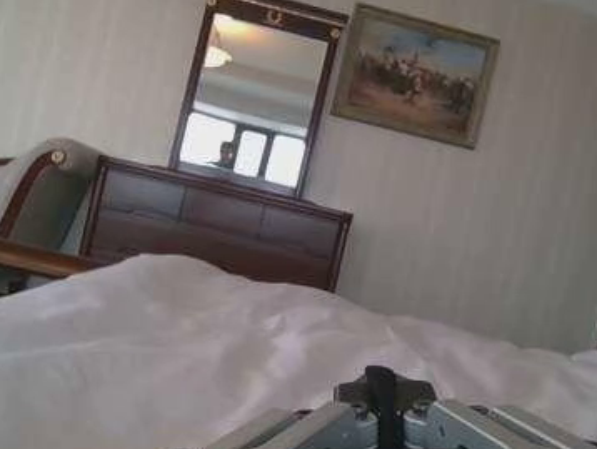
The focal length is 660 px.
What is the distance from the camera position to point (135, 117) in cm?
346.0

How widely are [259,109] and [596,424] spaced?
9.558ft

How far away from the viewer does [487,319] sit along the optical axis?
139.69 inches

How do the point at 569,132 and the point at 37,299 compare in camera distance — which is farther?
the point at 569,132

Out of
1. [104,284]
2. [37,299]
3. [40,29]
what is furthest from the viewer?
[40,29]

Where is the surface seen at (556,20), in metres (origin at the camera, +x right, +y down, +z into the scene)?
(1.422, -1.122, 3.558)

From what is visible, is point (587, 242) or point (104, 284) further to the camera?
point (587, 242)

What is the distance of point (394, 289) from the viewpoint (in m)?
3.526

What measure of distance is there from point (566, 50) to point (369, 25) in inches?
43.59

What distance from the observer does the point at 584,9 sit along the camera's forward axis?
3.565 meters

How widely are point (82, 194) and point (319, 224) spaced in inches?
43.93

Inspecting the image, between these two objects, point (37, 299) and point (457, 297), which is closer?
point (37, 299)

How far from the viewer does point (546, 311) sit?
3562 millimetres

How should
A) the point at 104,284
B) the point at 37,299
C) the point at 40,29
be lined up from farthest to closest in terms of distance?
the point at 40,29, the point at 104,284, the point at 37,299

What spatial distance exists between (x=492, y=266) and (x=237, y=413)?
324.7cm

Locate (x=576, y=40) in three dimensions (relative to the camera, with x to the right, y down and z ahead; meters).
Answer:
(1.539, -1.016, 3.563)

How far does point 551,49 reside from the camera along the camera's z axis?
140.05 inches

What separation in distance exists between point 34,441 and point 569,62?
12.303ft

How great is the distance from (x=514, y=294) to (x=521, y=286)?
0.059 m

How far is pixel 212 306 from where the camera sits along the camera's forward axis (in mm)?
1050

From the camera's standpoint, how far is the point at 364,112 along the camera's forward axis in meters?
3.501

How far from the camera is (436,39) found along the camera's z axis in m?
3.516

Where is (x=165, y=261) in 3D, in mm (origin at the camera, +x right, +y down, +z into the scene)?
(-260, 74, 1321)
